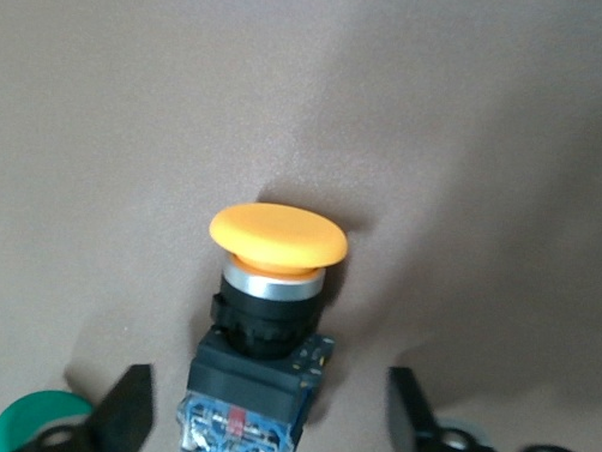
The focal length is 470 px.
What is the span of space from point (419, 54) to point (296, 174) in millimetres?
51

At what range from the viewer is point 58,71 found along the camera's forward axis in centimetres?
16.2

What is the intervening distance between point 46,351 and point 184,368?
6.1 cm

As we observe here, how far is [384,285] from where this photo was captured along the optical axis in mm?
146

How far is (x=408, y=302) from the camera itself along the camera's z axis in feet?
0.476

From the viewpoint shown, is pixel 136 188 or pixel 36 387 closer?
pixel 136 188

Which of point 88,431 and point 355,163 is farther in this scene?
point 355,163

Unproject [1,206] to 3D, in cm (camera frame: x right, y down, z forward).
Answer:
(-11.6, -0.7, 17.9)

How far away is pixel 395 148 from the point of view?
137mm

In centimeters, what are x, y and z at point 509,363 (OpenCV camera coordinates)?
(6.3, 4.2, 14.0)

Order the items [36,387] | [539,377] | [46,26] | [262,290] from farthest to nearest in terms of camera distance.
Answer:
1. [36,387]
2. [46,26]
3. [539,377]
4. [262,290]

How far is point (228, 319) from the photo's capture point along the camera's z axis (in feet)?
0.383

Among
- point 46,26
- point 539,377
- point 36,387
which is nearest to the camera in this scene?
point 539,377

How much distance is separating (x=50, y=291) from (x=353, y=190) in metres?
0.125

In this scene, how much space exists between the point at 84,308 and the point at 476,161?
14.9 centimetres

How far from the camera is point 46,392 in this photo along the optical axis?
0.170 metres

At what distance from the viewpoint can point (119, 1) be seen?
0.151 meters

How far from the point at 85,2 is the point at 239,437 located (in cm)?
14.6

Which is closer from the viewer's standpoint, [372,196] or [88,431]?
[88,431]

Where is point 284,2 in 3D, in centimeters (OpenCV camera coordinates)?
(-0.5, -6.7, 13.8)

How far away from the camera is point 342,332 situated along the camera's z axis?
0.498 ft

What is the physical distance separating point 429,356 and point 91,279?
12.4cm

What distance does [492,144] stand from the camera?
13.0 centimetres
